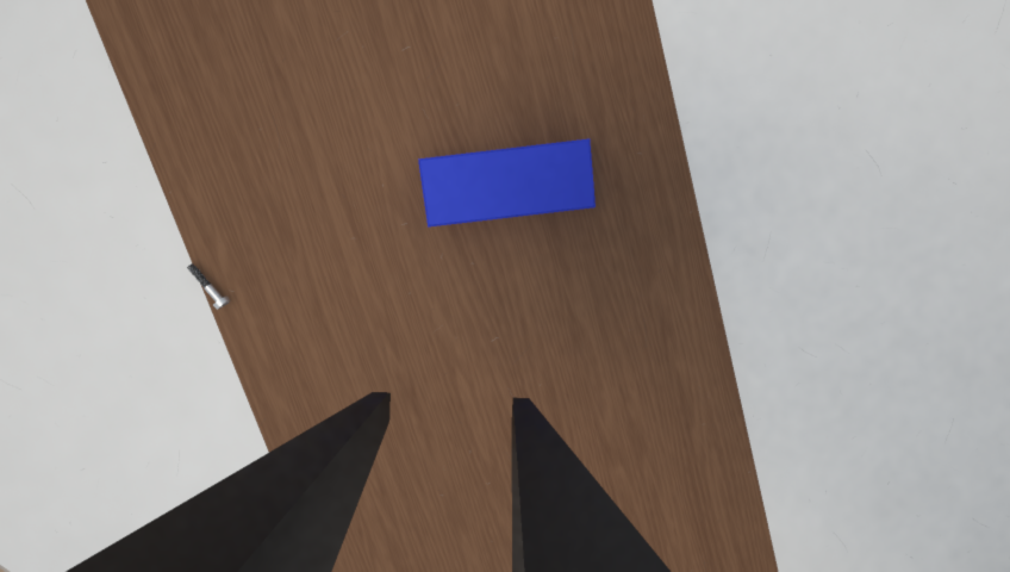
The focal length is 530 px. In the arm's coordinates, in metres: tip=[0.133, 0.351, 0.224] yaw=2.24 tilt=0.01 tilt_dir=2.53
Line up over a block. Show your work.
Block: at (507, 182)
Where the gripper would land: (482, 263)
Offset right in the image ~ 0.013 m
Offset up in the image ~ 0.051 m
Image right, in the arm's axes = (cos(yaw), sin(yaw)) = (cos(2.24), sin(2.24)) = (-0.620, 0.784)
Image up, in the arm's axes = (-sin(yaw), cos(yaw)) = (-0.784, -0.620)
Move = offset right * image right + offset up * image up = 0.013 * (-0.620, 0.784) + 0.051 * (-0.784, -0.620) = (-0.048, -0.021) m
Goal = tip + move = (0.133, 0.351) + (-0.048, -0.021) = (0.085, 0.330) m
Distance to move = sqrt((-0.048)**2 + (-0.021)**2) = 0.052 m
Lined up before the move (within 0.02 m)? 0.052 >= 0.02, so no
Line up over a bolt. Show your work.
Bolt: at (209, 287)
Where the gripper would land: (482, 263)
Offset right in the image ~ -0.168 m
Offset up in the image ~ -0.021 m
Image right, in the arm's axes = (cos(yaw), sin(yaw)) = (cos(2.24), sin(2.24)) = (-0.620, 0.784)
Image up, in the arm's axes = (-sin(yaw), cos(yaw)) = (-0.784, -0.620)
Move = offset right * image right + offset up * image up = -0.168 * (-0.620, 0.784) + (-0.021) * (-0.784, -0.620) = (0.121, -0.119) m
Goal = tip + move = (0.133, 0.351) + (0.121, -0.119) = (0.254, 0.232) m
Distance to move = sqrt(0.121**2 + (-0.119)**2) = 0.170 m
Lined up before the move (within 0.02 m)? 0.170 >= 0.02, so no
